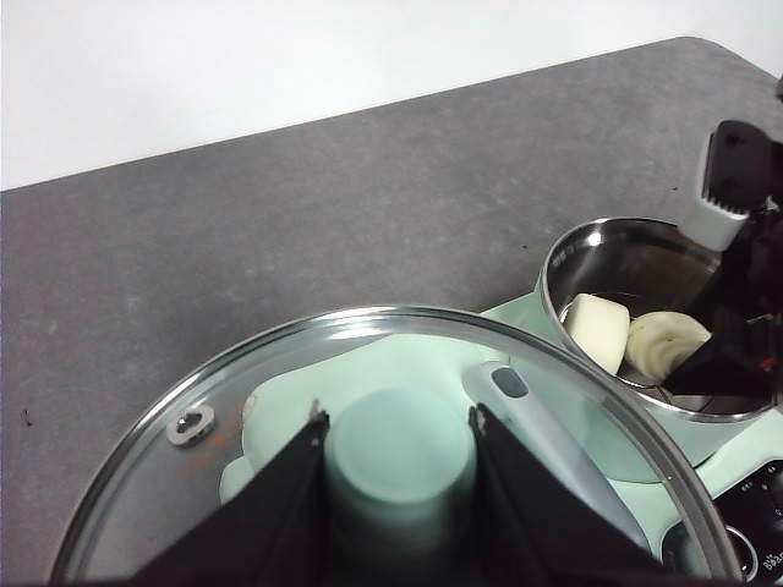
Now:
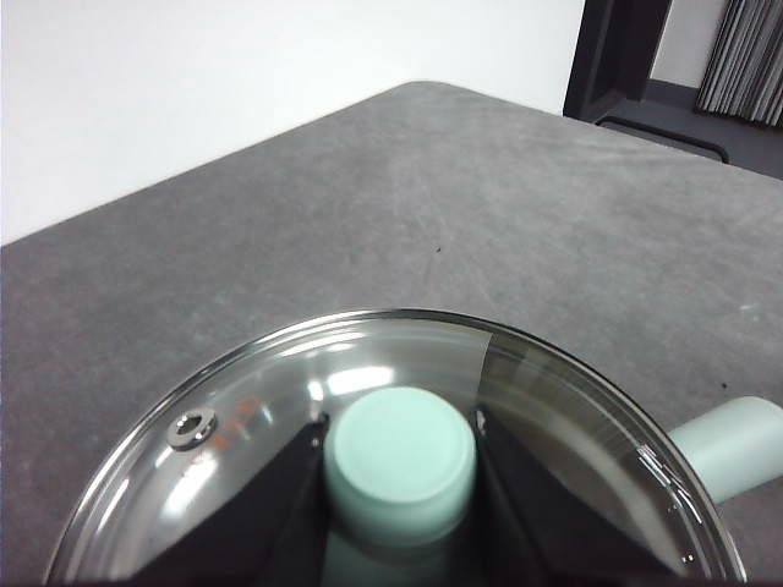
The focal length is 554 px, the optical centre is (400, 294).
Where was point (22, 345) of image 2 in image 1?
[396, 175]
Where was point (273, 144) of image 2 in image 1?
[559, 71]
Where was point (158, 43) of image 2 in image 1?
out of view
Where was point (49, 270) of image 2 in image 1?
[407, 131]
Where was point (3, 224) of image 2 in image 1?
[382, 92]
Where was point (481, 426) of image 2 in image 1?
on the gripper
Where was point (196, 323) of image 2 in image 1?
[497, 191]
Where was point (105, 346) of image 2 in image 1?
[443, 190]
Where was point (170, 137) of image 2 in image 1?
[494, 52]
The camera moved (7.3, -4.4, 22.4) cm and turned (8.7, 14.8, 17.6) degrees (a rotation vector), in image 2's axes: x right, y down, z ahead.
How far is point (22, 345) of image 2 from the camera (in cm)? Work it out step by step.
Match in image 1: (396, 175)
Lens distortion: small
Corrected for the turn = (396, 175) rotated by (-8.7, -14.8, -17.6) degrees = (229, 286)
Parallax in x = 229 − 22 = 207 px
Pixels from centre = 229 − 400 = -171 px
Depth = (focal length × move right − pixels from centre × move ahead) ÷ parallax = (554 × 7.3 − (-171) × 22.4) ÷ 207 = (4044.2 − (-3830.4)) ÷ 207 = 7874.6 ÷ 207 = 38.0 cm
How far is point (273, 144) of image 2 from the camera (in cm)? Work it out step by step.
Match in image 1: (559, 71)
Lens distortion: small
Corrected for the turn = (559, 71) rotated by (-8.7, -14.8, -17.6) degrees = (353, 154)
Parallax in x = 353 − 273 = 80 px
Pixels from centre = 353 − 400 = -47 px
Depth = (focal length × move right − pixels from centre × move ahead) ÷ parallax = (554 × 7.3 − (-47) × 22.4) ÷ 80 = (4044.2 − (-1052.8)) ÷ 80 = 5097 ÷ 80 = 63.7 cm
